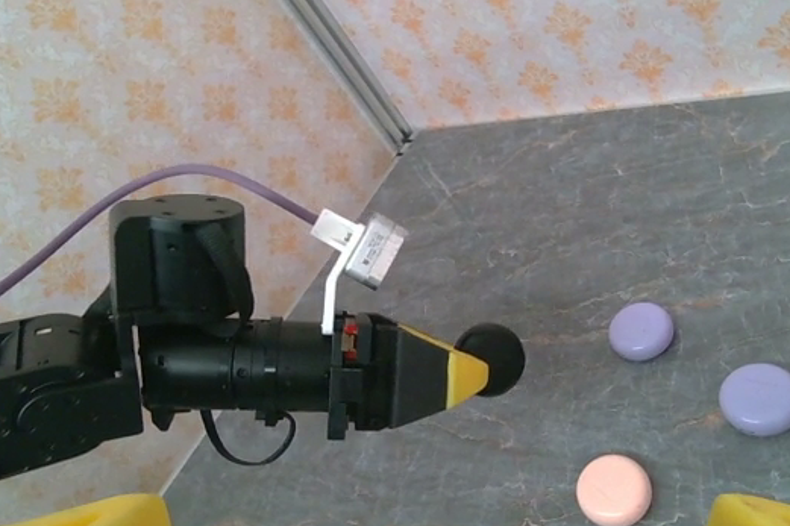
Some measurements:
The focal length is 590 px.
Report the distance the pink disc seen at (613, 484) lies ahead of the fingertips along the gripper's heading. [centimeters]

23 centimeters ahead.

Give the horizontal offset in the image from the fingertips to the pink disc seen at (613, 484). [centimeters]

From here, 12 centimeters right.

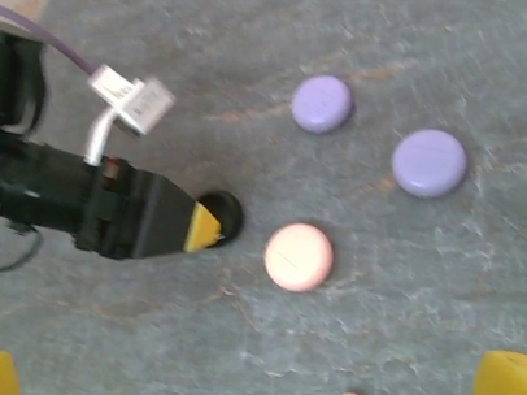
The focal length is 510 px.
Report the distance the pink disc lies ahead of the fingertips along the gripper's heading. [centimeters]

24 centimeters ahead.

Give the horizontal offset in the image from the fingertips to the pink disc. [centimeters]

From here, 4 centimeters right.

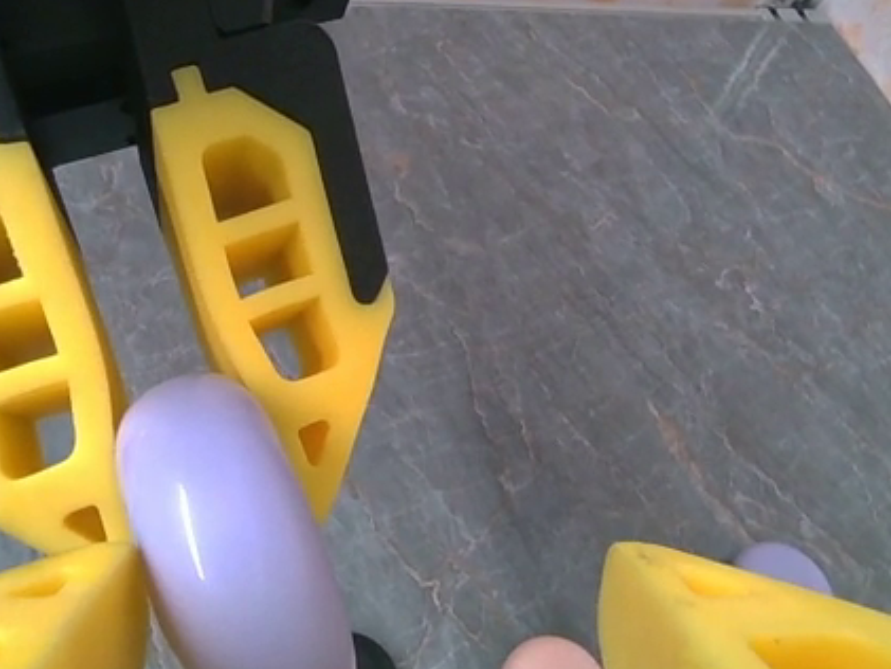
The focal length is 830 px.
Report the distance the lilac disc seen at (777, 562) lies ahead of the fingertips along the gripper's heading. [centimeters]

23 centimeters ahead.

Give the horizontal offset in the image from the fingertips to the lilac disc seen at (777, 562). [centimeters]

From here, 20 centimeters right.

